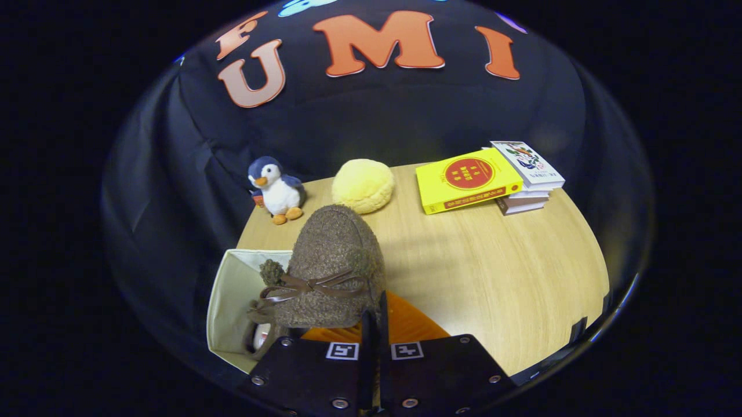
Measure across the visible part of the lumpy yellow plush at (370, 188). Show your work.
Physical size ≈ 15.3 cm
Edge pixels: (337, 173), (390, 197)
Size in pixels = √((390 − 337)² + (197 − 173)²) = 58 px
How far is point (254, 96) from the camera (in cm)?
45.7
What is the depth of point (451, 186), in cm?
45.0
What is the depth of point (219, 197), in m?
0.703
